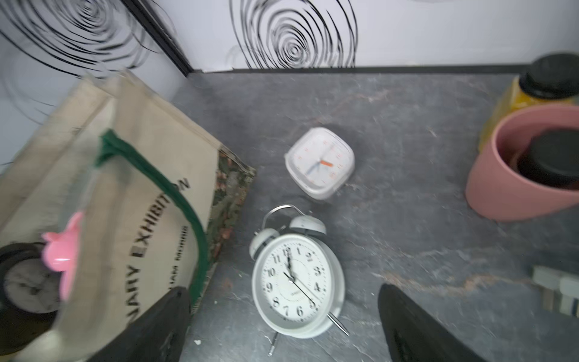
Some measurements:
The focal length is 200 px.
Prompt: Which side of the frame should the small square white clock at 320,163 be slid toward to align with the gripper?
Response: Left

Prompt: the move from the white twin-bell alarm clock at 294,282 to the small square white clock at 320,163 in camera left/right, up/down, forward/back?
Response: 1.7 inches right, 5.5 inches up, 2.5 inches forward

